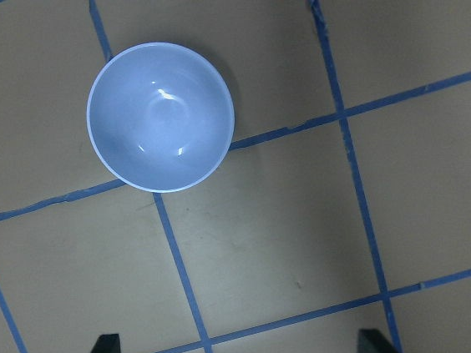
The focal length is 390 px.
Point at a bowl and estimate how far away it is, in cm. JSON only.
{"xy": [159, 106], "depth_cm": 45.1}
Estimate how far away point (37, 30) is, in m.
0.446
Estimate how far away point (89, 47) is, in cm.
44.9
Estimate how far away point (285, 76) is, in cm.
45.2
